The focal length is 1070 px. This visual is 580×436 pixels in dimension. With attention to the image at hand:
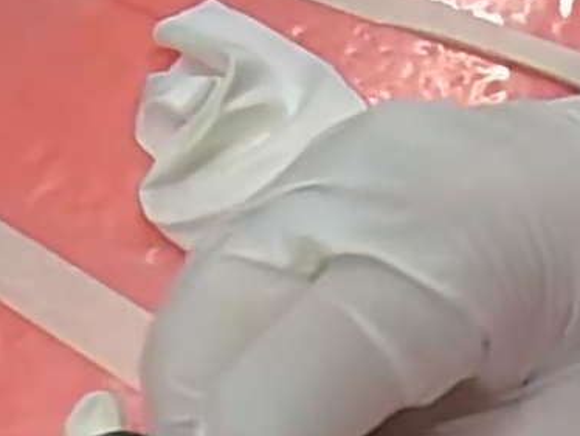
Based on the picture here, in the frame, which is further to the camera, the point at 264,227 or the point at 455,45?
the point at 455,45

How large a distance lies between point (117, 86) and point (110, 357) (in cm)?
9.3

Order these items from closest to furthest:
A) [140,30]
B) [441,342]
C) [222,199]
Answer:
[441,342], [222,199], [140,30]

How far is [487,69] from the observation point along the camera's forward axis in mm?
338

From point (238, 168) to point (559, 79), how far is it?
110mm

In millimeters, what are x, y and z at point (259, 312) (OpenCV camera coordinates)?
(-5, 14, 162)

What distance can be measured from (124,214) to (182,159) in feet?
0.072

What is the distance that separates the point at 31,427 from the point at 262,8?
0.525ft

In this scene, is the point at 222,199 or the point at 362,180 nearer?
the point at 362,180

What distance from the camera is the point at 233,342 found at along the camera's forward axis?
0.535 ft

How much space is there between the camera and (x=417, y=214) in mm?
154

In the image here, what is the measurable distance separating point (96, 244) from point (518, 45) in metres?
0.154

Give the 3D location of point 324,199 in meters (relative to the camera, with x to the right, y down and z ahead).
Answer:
(0.005, -0.003, 0.164)

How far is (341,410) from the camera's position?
15.0 cm

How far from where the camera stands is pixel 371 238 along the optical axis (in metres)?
0.155

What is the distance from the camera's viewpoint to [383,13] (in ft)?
1.154

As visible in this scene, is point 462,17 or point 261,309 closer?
point 261,309

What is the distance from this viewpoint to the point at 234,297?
0.536 feet

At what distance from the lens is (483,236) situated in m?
0.152

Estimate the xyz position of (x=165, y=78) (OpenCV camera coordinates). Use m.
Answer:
(-0.037, -0.041, 0.316)

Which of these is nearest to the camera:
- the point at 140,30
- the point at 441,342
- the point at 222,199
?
the point at 441,342

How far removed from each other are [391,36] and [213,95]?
7.3 centimetres

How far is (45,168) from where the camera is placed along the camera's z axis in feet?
0.988
